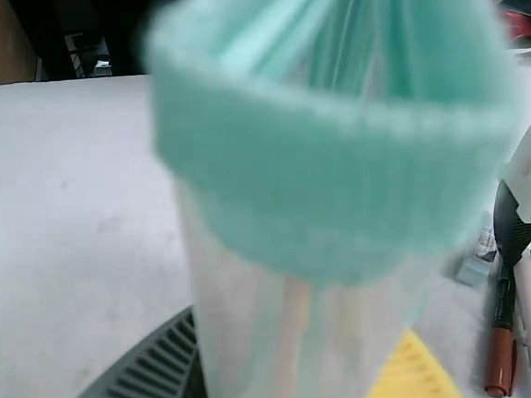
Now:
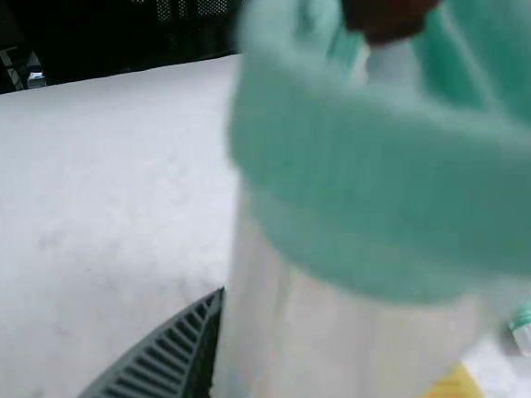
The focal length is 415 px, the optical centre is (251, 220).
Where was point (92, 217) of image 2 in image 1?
[149, 208]
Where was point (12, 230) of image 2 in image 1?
[73, 212]
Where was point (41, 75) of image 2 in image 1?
[108, 64]
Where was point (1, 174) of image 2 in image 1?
[67, 156]
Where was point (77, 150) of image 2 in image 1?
[140, 142]
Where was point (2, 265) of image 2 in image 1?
[61, 244]
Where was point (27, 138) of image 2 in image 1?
[94, 125]
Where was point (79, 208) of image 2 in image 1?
[137, 198]
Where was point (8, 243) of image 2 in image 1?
[69, 223]
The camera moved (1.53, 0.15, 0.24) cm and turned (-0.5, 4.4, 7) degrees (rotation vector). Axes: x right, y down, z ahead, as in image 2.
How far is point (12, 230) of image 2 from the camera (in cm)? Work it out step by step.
Same point in image 1: (73, 212)
Lens distortion: small
With the camera's turn undone = (73, 212) rotated by (0.5, -4.4, -7) degrees = (34, 233)
Shift in x = 34 − 12 = 22 px
Pixels from centre = 34 − 251 = -217 px
Depth = (focal length × move right − pixels from centre × move ahead) ÷ shift = (415 × 1.53 − (-217) × 0.24) ÷ 22 = (634.95 − (-52.08)) ÷ 22 = 687.03 ÷ 22 = 31.2 cm
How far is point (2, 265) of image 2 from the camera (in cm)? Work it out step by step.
Same point in image 1: (61, 244)
Lens distortion: small
With the camera's turn undone = (61, 244) rotated by (0.5, -4.4, -7) degrees = (26, 267)
Shift in x = 26 − 2 = 24 px
Pixels from centre = 26 − 251 = -225 px
Depth = (focal length × move right − pixels from centre × move ahead) ÷ shift = (415 × 1.53 − (-225) × 0.24) ÷ 24 = (634.95 − (-54)) ÷ 24 = 688.95 ÷ 24 = 28.7 cm
